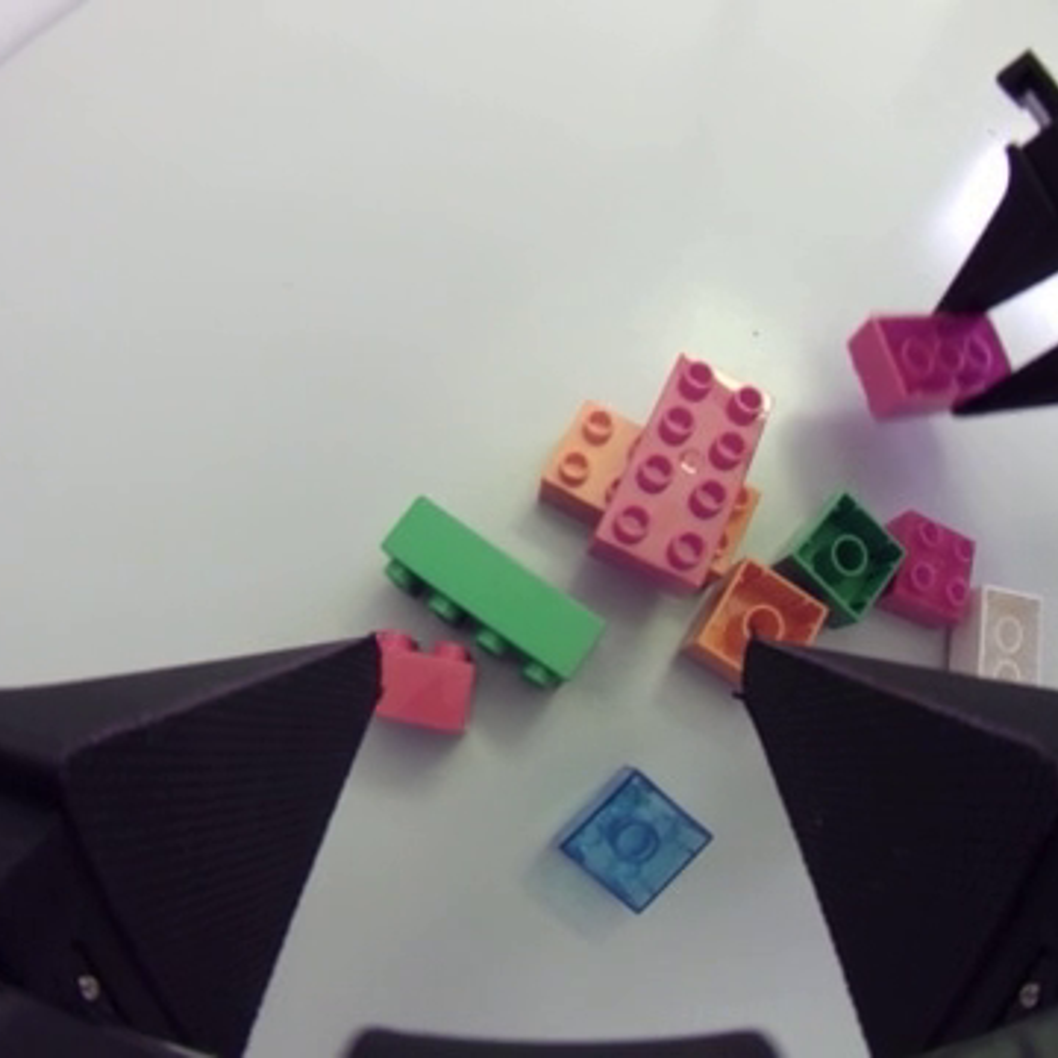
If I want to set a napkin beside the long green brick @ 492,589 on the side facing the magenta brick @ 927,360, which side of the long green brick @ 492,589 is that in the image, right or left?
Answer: right
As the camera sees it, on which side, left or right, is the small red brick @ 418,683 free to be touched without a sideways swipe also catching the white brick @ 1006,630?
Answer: left
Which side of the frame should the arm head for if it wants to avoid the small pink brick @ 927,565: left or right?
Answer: left
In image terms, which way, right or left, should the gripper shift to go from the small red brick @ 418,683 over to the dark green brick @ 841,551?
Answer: right
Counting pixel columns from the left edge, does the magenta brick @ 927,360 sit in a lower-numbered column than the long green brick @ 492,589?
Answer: no
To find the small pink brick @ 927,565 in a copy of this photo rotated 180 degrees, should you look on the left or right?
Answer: left
